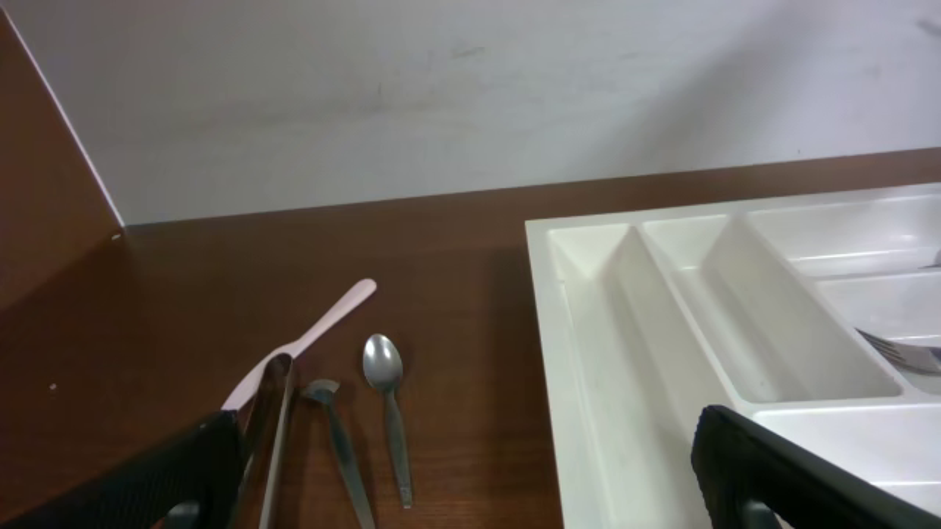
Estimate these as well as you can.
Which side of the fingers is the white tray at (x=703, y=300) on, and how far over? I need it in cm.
18.5 centimetres right

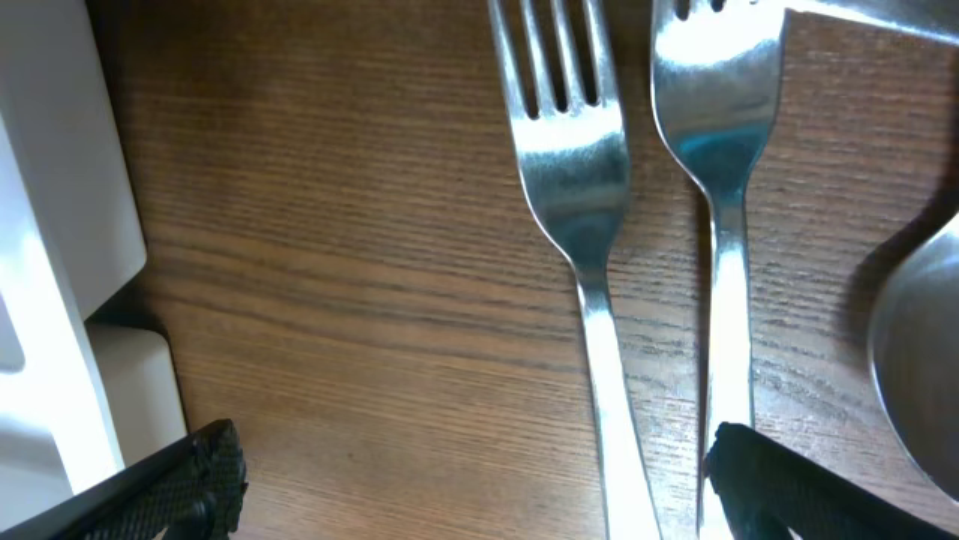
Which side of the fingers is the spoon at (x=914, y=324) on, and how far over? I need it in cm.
10.0 centimetres right

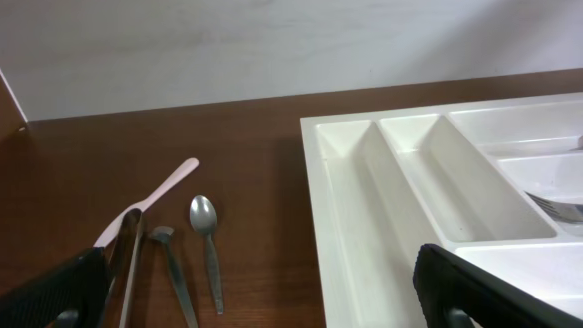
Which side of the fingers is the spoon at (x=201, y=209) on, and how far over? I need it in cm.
6.4 centimetres left

